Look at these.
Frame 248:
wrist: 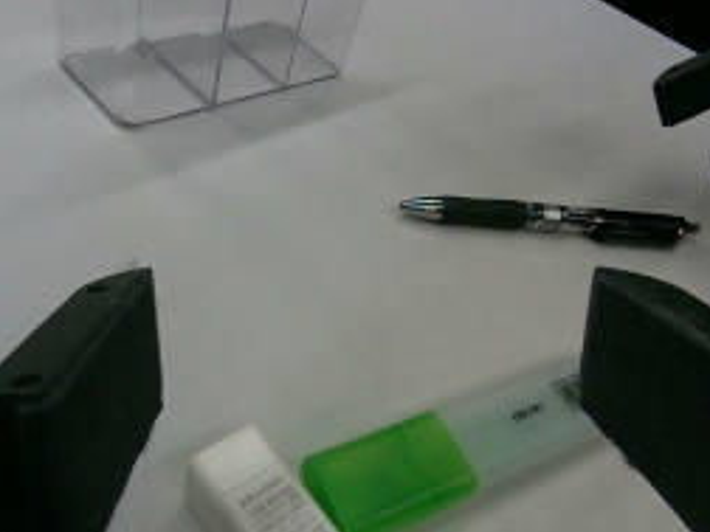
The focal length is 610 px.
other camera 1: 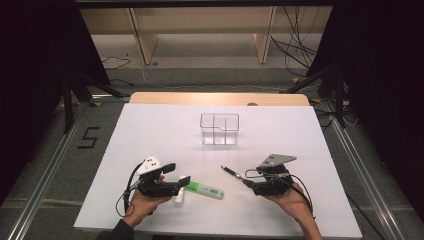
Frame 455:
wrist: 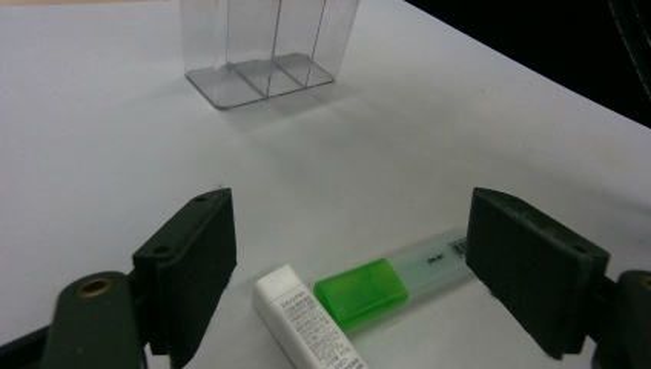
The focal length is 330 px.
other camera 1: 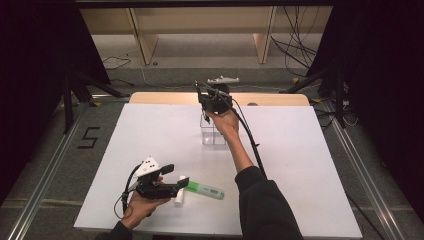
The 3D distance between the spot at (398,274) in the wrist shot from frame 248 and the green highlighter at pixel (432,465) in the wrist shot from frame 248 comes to 85mm.
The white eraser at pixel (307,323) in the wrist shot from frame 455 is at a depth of 133mm.
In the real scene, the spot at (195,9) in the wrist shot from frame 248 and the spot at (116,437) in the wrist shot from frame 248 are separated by 187mm, point to point.
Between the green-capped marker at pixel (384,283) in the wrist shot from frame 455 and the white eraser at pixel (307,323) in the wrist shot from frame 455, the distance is 45mm.
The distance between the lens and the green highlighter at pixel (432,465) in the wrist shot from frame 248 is 156mm.
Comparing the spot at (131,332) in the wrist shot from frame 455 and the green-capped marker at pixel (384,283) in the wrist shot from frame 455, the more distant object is the green-capped marker at pixel (384,283) in the wrist shot from frame 455.
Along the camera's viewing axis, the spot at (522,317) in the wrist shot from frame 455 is 80mm out.
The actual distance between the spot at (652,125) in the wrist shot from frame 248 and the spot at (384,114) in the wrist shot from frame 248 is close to 185mm.
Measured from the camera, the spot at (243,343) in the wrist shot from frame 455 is 141mm away.
